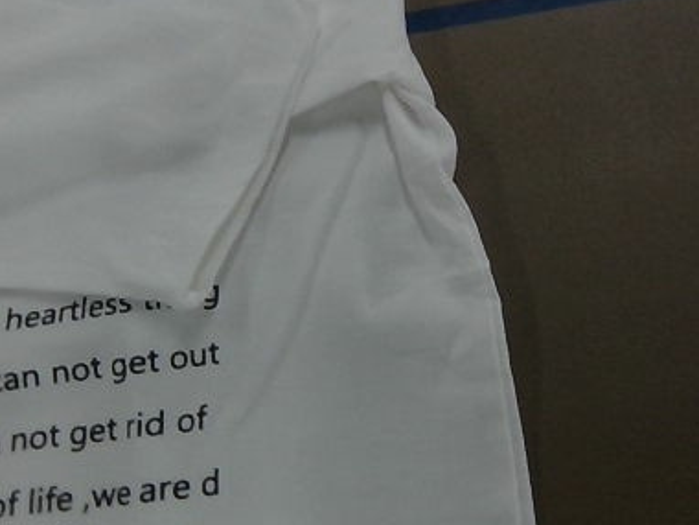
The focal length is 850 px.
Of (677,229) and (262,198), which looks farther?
(262,198)

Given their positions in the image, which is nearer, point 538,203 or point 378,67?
point 538,203

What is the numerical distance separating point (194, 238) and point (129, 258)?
0.03 meters

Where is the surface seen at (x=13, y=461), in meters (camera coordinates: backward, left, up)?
(-0.320, 0.118, -0.070)

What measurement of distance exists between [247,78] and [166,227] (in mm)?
67

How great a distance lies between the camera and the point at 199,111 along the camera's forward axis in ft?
1.12

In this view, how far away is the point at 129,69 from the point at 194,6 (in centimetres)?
3.7

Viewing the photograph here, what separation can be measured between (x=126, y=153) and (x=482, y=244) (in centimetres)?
14.5

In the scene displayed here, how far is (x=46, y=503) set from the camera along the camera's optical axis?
1.025 ft

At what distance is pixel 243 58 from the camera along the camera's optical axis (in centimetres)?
34.3

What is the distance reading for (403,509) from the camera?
0.28 meters

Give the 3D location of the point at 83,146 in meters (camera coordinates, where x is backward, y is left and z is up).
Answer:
(-0.348, 0.104, 0.046)

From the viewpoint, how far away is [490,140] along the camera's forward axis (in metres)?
0.31

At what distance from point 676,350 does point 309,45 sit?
18.1 cm

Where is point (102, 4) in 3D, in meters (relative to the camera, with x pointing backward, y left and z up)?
(-0.366, 0.103, 0.108)

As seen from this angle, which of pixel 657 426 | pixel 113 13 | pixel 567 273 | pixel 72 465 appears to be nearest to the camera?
pixel 657 426

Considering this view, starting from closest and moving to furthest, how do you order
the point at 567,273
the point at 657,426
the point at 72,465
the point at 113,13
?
the point at 657,426
the point at 567,273
the point at 72,465
the point at 113,13

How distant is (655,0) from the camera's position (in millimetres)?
311

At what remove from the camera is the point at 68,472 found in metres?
0.31

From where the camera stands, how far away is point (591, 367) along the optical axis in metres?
0.28

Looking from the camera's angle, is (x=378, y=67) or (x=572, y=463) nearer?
(x=572, y=463)

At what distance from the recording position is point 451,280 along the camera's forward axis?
299mm
